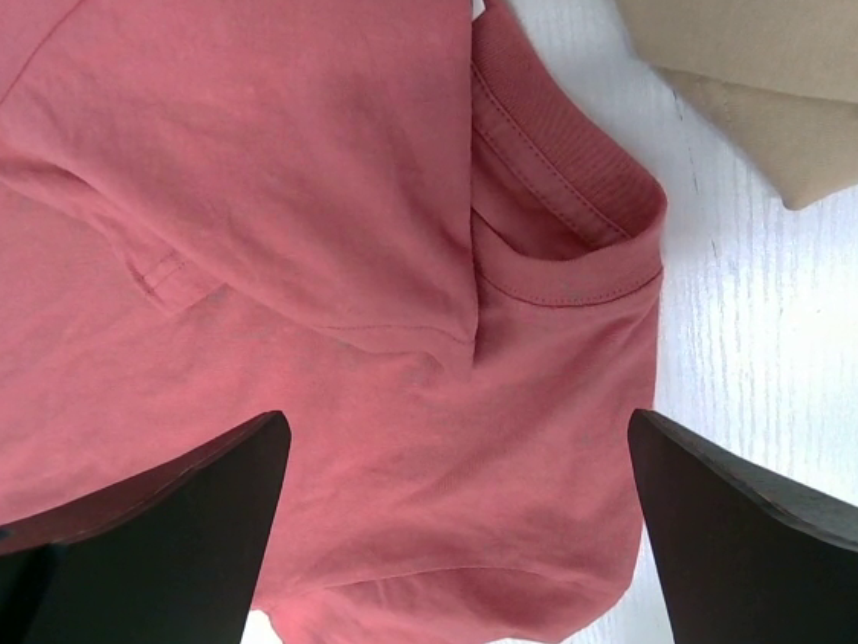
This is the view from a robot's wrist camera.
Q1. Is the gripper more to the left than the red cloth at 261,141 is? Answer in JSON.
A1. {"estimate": false}

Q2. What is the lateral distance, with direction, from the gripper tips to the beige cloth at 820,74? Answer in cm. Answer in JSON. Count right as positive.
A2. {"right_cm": 9.5}

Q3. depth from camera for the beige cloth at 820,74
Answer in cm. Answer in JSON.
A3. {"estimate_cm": 15.4}

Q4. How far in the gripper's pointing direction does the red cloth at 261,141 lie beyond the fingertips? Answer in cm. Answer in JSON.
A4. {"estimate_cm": 10.5}

